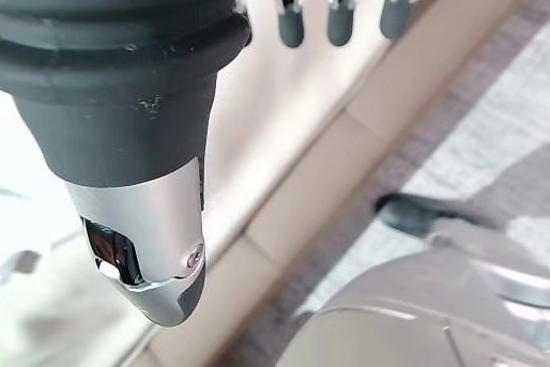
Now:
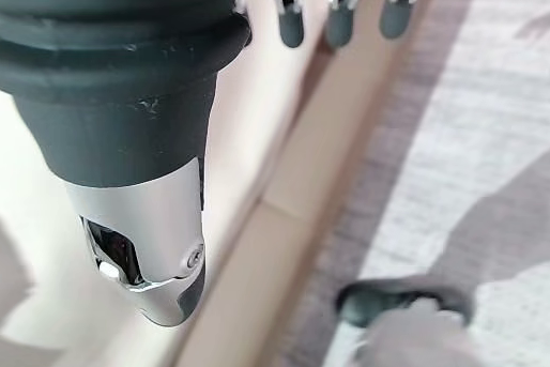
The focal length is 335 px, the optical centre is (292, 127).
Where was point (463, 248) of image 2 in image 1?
[510, 190]
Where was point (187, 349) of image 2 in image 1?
[265, 213]
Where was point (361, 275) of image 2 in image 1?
[403, 188]
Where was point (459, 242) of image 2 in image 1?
[508, 183]
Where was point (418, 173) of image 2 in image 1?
[492, 113]
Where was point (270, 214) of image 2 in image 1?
[351, 124]
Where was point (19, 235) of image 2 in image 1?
hidden
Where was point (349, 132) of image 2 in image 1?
[453, 62]
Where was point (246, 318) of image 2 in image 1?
[317, 203]
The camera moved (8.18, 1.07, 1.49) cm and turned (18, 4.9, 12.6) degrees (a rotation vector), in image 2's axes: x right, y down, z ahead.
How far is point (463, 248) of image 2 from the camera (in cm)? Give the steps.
In image 1: (510, 190)
Lens distortion: small
Corrected for the turn = (510, 190) rotated by (-18, -4.9, -12.6) degrees = (509, 251)
Shift in x = 509 - 463 = 46 px
Pixels from centre = 509 - 292 = 217 px
Depth = (focal length × move right - pixels from centre × move ahead) / shift = (335 × 8.18 - 217 × 1.49) / 46 = (2740.3 - 323.33) / 46 = 2416.97 / 46 = 52.5 cm
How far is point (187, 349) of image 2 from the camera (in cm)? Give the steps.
In image 1: (265, 213)
Lens distortion: small
Corrected for the turn = (265, 213) rotated by (-18, -4.9, -12.6) degrees = (265, 348)
Shift in x = 265 - 187 = 78 px
Pixels from centre = 265 - 292 = -27 px
Depth = (focal length × move right - pixels from centre × move ahead) / shift = (335 × 8.18 - (-27) × 1.49) / 78 = (2740.3 - (-40.23)) / 78 = 2780.53 / 78 = 35.6 cm
